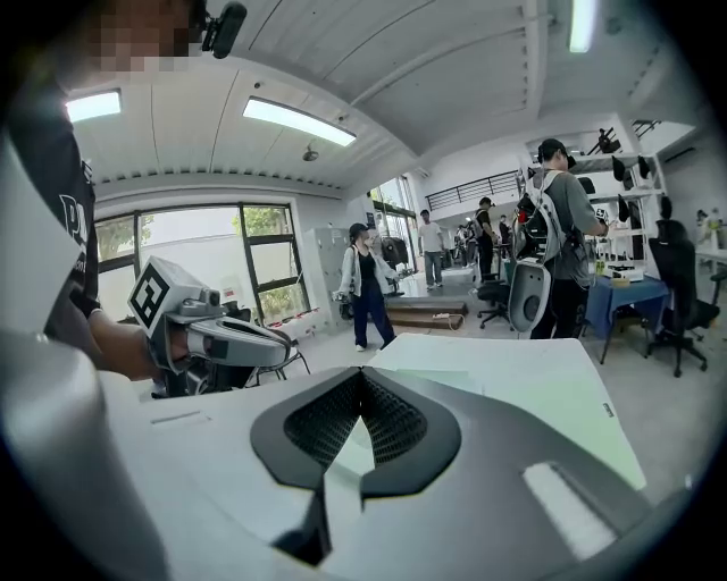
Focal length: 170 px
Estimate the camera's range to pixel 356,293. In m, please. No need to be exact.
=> Pixel 356,293 sits about 1.9 metres away.
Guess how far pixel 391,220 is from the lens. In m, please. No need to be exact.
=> That's 5.2 metres.
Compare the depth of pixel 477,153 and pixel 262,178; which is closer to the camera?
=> It looks like pixel 262,178 is nearer.
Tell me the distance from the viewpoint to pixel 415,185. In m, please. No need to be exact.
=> I'd say 5.5 metres.
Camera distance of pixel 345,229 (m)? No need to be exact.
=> The depth is 3.2 metres.
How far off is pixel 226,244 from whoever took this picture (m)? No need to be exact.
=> Its depth is about 2.3 metres.
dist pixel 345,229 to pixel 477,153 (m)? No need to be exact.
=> Just about 6.4 metres.
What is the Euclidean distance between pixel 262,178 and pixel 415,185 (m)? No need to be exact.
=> It comes to 5.0 metres.
